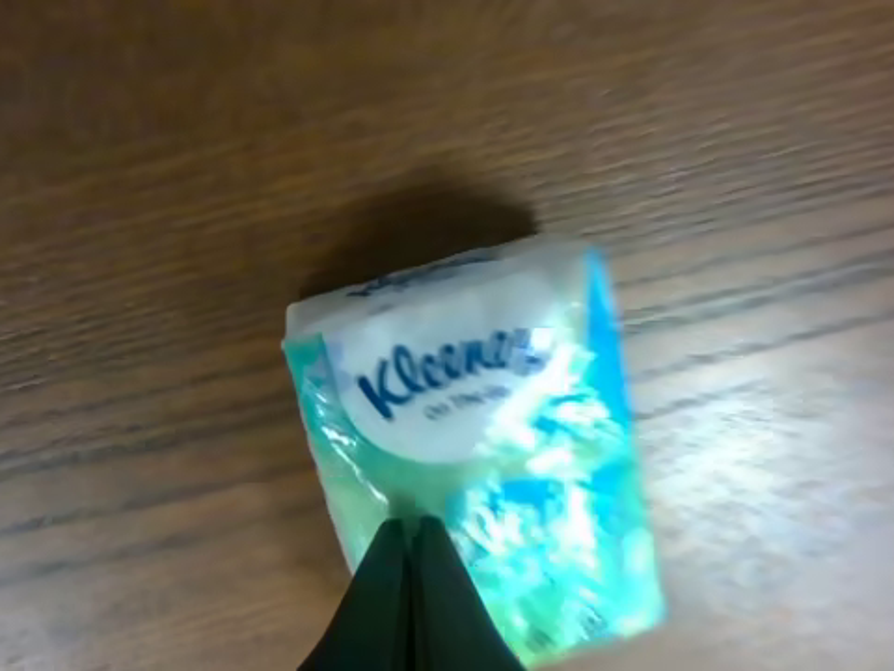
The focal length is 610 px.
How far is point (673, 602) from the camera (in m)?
0.144
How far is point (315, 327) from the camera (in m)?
0.091
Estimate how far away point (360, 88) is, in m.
0.106
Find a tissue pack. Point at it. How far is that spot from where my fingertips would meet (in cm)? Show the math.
Where the fingertips would meet: pixel (411, 551), depth: about 9.5 cm
Tissue pack: pixel (470, 448), depth: about 9.3 cm
Ahead = object depth - fingertip depth = 9.3 - 9.5 = -0.2 cm
Right of the fingertips: about 0.9 cm
Down from the fingertips: about -1.7 cm
Total distance = sqrt(ahead^2 + right^2 + down^2) = sqrt((-0.2)^2 + 0.9^2 + (-1.7)^2) = 1.9 cm
